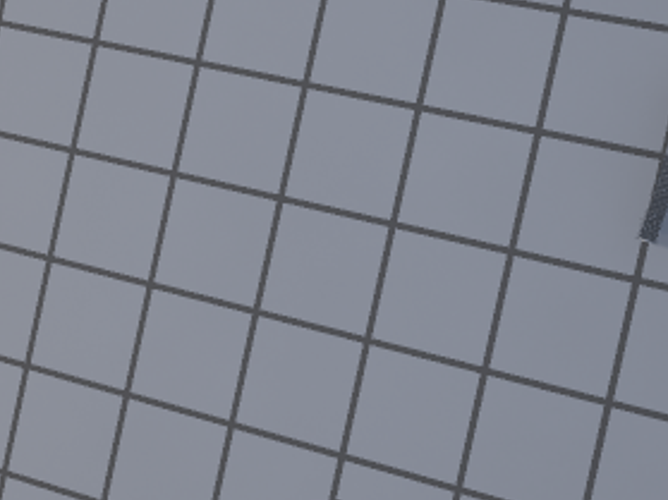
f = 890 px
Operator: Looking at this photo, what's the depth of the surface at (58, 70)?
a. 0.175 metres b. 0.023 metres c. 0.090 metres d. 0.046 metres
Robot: a. 0.175 metres
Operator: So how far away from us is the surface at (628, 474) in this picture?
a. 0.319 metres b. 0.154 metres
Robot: b. 0.154 metres
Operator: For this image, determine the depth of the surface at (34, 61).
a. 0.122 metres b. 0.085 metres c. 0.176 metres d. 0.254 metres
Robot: c. 0.176 metres
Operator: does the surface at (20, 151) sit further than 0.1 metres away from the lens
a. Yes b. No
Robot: a. Yes
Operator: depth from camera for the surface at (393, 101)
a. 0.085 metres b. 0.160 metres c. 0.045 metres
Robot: b. 0.160 metres
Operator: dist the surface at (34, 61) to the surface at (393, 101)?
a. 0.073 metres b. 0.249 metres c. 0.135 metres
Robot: a. 0.073 metres
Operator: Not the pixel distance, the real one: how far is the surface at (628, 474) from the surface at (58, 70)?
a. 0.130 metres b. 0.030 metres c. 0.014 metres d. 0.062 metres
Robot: a. 0.130 metres
